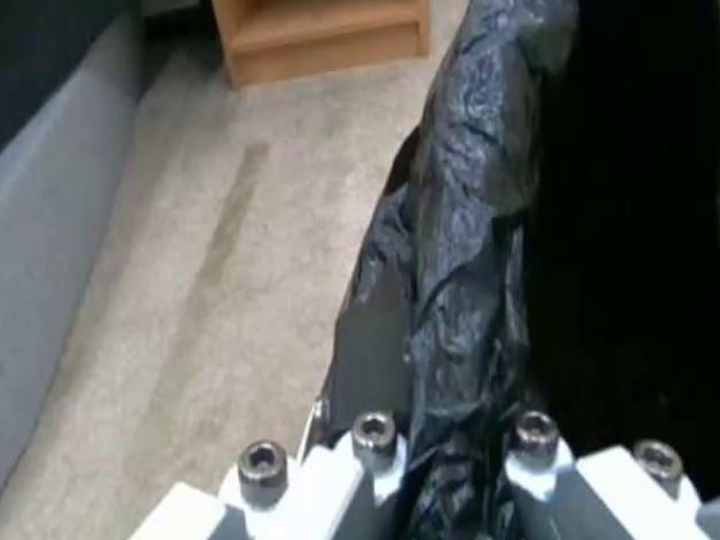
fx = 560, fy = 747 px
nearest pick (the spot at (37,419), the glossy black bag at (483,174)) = the glossy black bag at (483,174)
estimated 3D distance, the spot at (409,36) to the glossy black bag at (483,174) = 1012 millimeters
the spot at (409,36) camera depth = 1073 millimeters
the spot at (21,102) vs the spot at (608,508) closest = the spot at (608,508)
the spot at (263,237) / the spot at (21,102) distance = 321 millimeters
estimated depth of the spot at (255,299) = 707 millimeters
